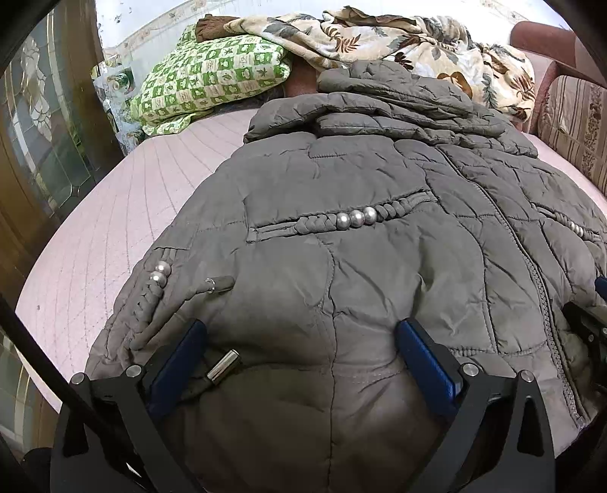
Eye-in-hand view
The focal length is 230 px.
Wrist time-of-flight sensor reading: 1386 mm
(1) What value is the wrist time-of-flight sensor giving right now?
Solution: The wrist time-of-flight sensor reads 1386 mm.
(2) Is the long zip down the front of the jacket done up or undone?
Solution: The long front zip looks done up.
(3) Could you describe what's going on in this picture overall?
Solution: A grey quilted jacket is spread out over a pale pink quilted surface, with two dark gripper fingers with blue pads reaching in at the bottom. Behind it are a green and white patterned pillow or cushion and a bunched-up cream fabric printed with leaves. Wood and decorated glass panels show on the left, and a brownish striped cushion is on the right.
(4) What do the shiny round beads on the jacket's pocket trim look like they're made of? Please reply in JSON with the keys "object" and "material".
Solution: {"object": "round beads on pocket trim", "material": "silver-coloured metal or metallic plastic"}
(5) How far back from the lens is the bed at [114, 228]? Tell me briefly.
Solution: Depth: 24.1 cm.
